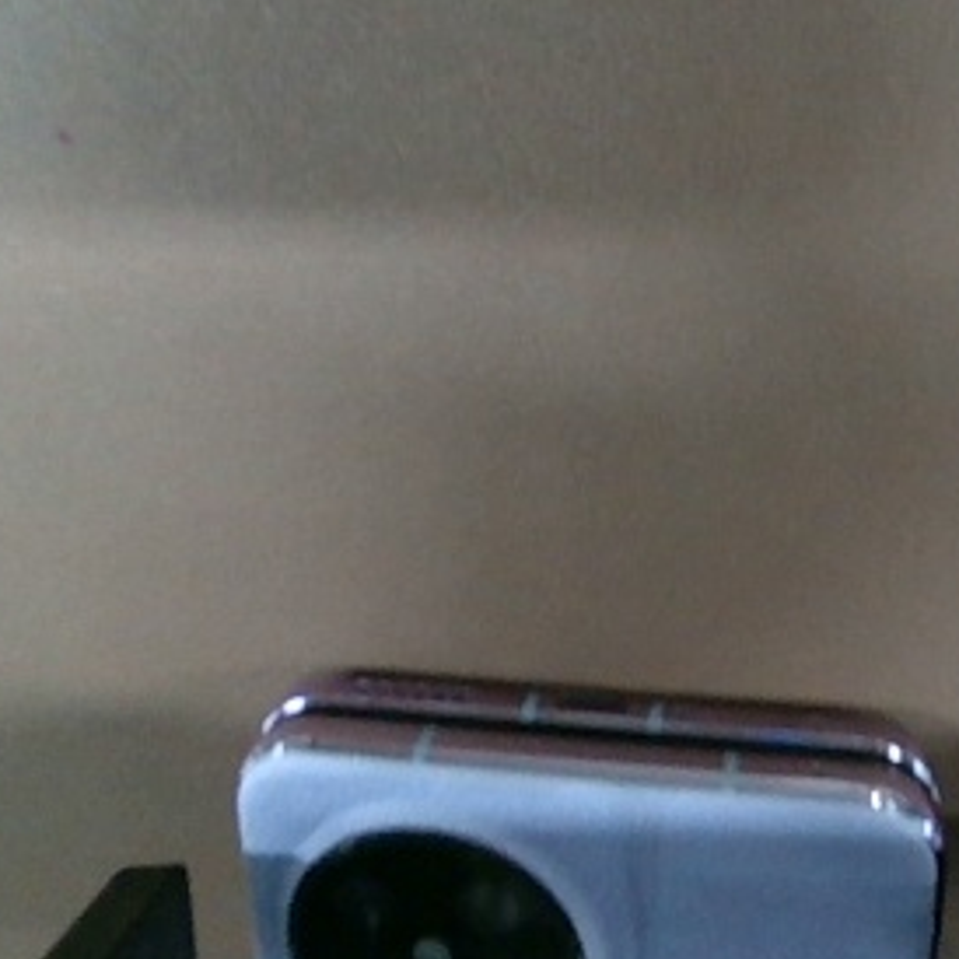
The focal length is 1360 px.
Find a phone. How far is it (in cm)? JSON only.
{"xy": [593, 943], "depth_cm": 13.4}
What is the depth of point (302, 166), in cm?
12.7
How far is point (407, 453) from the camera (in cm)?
13.5
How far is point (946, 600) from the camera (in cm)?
13.3
